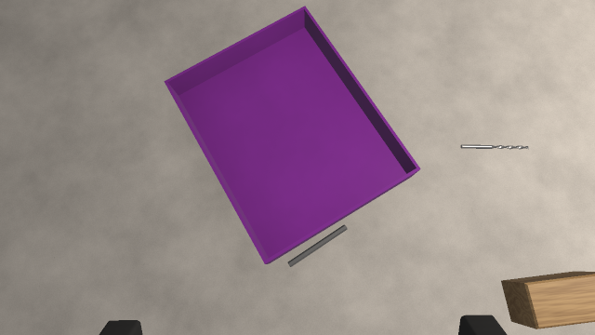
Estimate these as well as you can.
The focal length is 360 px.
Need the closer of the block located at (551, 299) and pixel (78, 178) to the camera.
It's the block located at (551, 299).
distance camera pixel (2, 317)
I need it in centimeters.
It's about 31.4 centimeters away.
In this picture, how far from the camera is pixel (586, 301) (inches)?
Somewhere near 10.5 inches.
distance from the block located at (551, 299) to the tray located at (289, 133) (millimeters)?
Roughly 246 millimeters.
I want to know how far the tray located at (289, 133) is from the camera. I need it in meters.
Maybe 0.344 meters.
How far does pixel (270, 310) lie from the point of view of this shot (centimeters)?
Pixel (270, 310) sits about 30.8 centimeters away.
